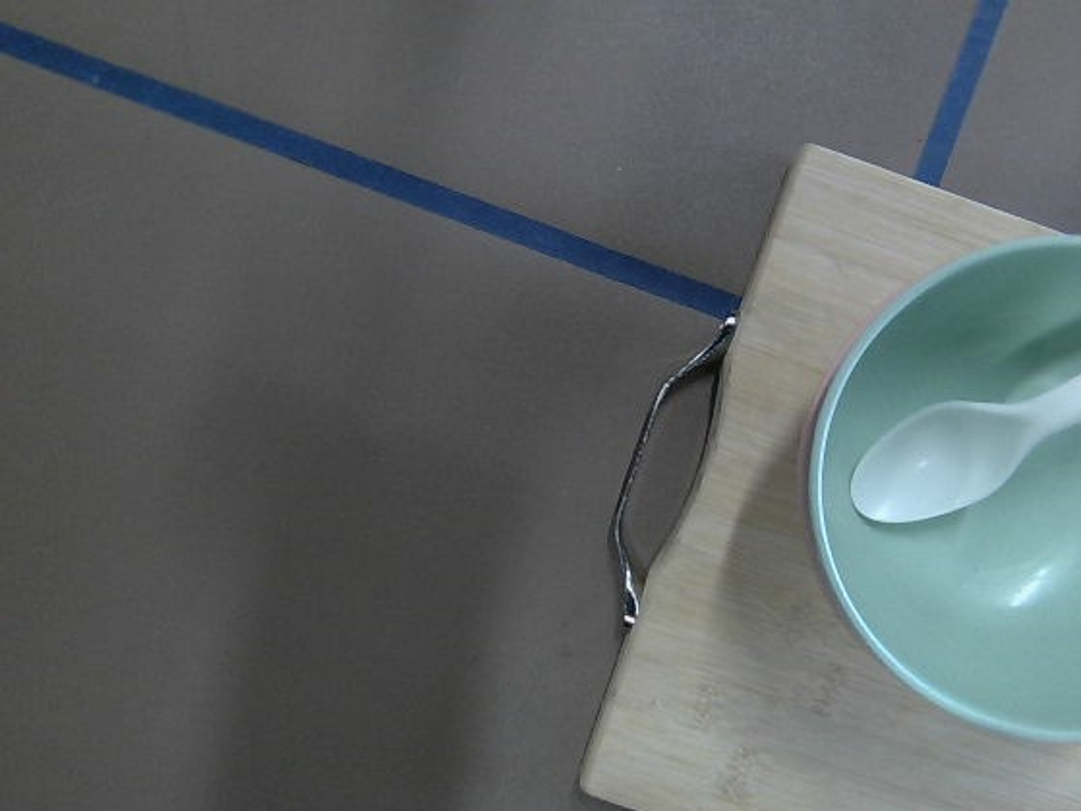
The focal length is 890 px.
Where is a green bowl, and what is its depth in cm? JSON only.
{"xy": [1064, 608], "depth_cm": 28.1}
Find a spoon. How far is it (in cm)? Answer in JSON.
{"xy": [956, 450], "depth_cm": 27.5}
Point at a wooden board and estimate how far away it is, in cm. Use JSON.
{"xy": [755, 726], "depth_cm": 31.4}
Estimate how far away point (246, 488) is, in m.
0.315
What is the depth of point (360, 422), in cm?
31.6
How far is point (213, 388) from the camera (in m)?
0.314
